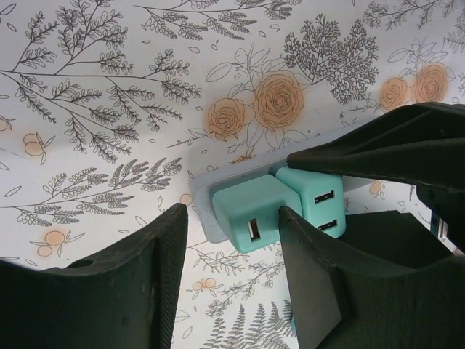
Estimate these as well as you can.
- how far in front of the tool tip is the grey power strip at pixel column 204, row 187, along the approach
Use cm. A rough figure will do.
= 4
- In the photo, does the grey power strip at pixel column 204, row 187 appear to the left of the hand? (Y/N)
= Y.
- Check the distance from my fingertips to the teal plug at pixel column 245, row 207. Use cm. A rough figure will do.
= 1
